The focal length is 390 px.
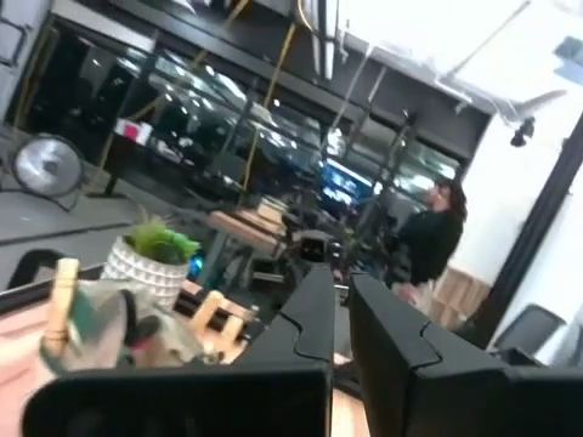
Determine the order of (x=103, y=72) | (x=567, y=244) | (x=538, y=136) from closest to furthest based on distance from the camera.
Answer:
(x=567, y=244) → (x=538, y=136) → (x=103, y=72)

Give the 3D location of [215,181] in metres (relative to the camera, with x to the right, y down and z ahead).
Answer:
(-0.853, -0.419, 4.524)

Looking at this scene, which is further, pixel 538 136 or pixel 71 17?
pixel 71 17

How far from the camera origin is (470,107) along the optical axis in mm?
4372

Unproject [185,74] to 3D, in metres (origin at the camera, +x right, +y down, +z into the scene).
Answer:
(-1.185, -1.613, 4.486)

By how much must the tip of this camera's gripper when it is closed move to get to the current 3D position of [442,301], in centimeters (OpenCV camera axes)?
(173.5, 94.3, 433.8)

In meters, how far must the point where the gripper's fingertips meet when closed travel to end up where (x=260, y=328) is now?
0.741

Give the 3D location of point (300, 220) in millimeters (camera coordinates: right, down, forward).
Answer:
(48, 9, 1985)

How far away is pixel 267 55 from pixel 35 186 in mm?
2679

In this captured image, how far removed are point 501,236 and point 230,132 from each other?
3.203 meters

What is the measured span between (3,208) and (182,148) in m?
1.828

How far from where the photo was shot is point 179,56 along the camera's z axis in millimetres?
4484

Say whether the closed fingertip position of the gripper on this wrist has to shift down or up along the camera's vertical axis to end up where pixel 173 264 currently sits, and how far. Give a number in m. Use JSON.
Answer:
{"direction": "down", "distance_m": 0.057}

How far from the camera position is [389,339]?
0.068 meters

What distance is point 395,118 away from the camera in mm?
4451

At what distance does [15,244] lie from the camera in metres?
2.675

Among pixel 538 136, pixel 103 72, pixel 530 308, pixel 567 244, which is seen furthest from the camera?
pixel 103 72

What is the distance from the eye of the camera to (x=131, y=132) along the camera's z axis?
434.5 centimetres

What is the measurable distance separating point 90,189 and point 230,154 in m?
1.601

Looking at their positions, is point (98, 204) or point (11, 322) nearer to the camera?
point (11, 322)

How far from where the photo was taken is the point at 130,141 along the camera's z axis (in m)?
4.400

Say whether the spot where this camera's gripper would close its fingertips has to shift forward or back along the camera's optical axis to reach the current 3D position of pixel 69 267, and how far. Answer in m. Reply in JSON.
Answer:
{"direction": "forward", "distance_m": 0.285}

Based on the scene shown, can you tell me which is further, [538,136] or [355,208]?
[538,136]

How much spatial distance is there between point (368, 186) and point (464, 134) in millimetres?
1783

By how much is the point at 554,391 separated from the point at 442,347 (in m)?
0.030

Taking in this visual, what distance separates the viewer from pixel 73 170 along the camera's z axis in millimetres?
3615

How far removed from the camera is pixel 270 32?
14.661 feet
